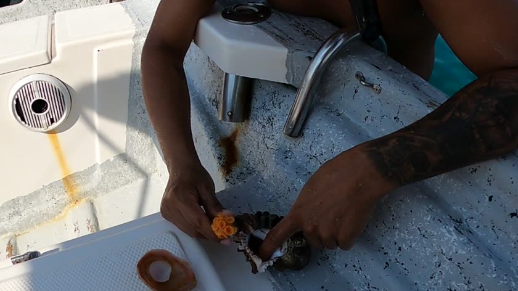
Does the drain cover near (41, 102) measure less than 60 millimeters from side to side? no
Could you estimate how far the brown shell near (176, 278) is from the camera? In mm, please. 596 millimeters
